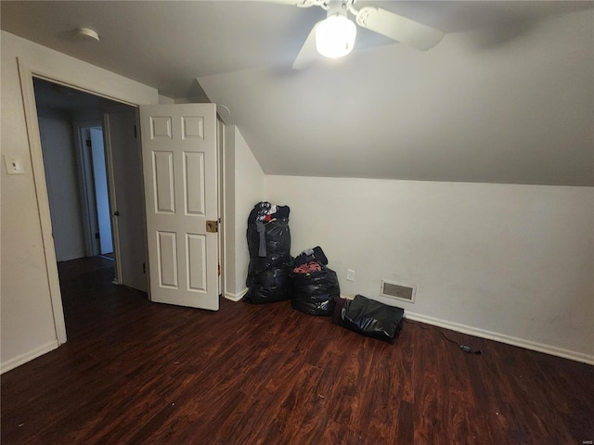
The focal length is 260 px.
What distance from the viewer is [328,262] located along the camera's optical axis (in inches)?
115

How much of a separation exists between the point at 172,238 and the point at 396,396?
2.28 metres

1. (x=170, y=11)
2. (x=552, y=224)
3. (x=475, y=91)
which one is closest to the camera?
(x=170, y=11)

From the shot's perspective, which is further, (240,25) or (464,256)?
(464,256)

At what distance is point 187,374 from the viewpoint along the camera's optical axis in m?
1.79

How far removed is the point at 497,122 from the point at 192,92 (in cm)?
262

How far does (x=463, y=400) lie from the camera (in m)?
1.65

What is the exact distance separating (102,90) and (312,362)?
274cm

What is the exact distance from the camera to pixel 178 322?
94.3 inches

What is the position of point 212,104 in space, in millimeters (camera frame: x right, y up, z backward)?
(-747, 1041, -2283)

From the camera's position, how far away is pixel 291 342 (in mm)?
2164

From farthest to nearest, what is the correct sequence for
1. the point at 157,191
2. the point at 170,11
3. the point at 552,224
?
the point at 157,191 → the point at 552,224 → the point at 170,11

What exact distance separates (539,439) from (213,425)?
1798 mm

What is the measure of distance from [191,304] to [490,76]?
299 cm

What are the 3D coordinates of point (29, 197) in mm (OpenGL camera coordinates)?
(-1843, 176, -1786)

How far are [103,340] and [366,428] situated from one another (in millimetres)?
2068

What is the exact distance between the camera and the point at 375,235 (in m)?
2.65

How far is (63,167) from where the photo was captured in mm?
3883

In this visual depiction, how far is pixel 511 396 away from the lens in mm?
1696

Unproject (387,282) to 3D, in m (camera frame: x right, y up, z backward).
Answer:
(0.92, -0.61, -2.64)

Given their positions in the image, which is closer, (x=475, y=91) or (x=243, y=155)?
(x=475, y=91)

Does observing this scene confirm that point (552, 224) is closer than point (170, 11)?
No

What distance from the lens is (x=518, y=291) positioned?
85.5 inches
